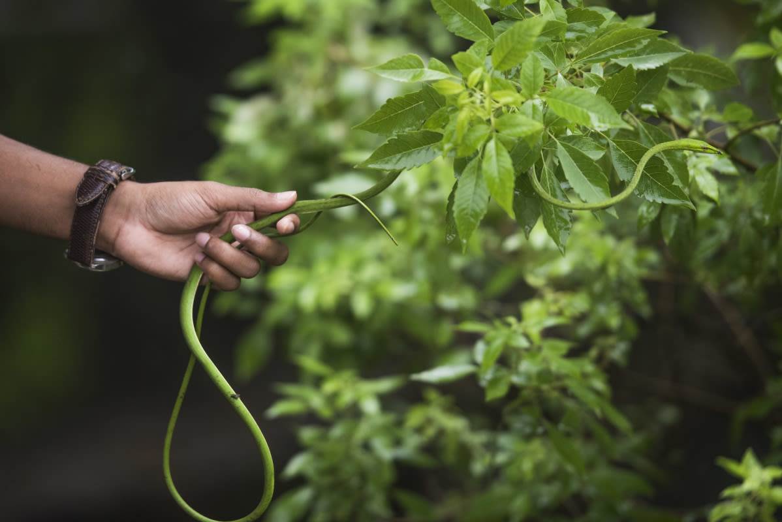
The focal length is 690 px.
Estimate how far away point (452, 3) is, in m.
0.407
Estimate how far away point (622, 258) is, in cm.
66.0
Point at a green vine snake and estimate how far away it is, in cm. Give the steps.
Location: (632, 181)
Edges: (551, 203), (707, 143)
Size in the image = √((707 − 551)² + (203 − 143)²) = 167 px
True size ≈ 10.1 cm
Depth = focal length × true size ÷ size in the image = 690 × 10.1 ÷ 167 = 41.7 cm
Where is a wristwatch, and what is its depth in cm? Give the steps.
Location: (93, 214)
Edges: (83, 267), (105, 159)
Size in the image = √((105 − 83)² + (267 − 159)²) = 110 px
True size ≈ 8.8 cm
Depth = focal length × true size ÷ size in the image = 690 × 8.8 ÷ 110 = 55.2 cm
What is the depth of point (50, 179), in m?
0.578
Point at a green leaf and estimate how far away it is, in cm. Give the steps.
Location: (616, 44)
Edges: (576, 59), (664, 31)
Size in the image = √((664 − 576)² + (59 − 31)²) = 92 px
True size ≈ 5.6 cm
Depth = focal length × true size ÷ size in the image = 690 × 5.6 ÷ 92 = 42.0 cm
